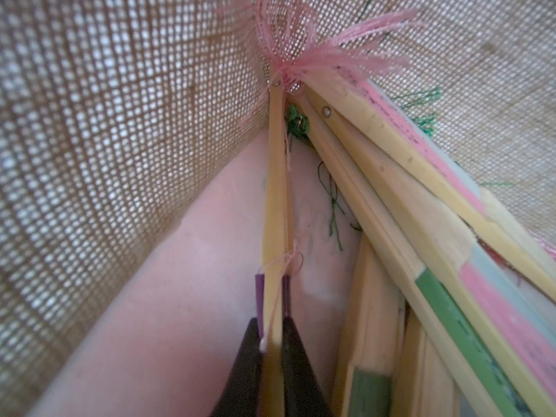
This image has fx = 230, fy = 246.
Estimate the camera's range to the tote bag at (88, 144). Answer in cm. That's 5.5 cm.
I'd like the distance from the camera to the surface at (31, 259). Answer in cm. Roughly 5.5 cm.
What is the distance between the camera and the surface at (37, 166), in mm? Its depth is about 48 mm.
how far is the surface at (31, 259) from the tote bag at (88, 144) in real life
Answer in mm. roughly 29 mm
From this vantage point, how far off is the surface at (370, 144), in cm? I'd say 11.5 cm.
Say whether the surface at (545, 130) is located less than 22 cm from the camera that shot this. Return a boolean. True
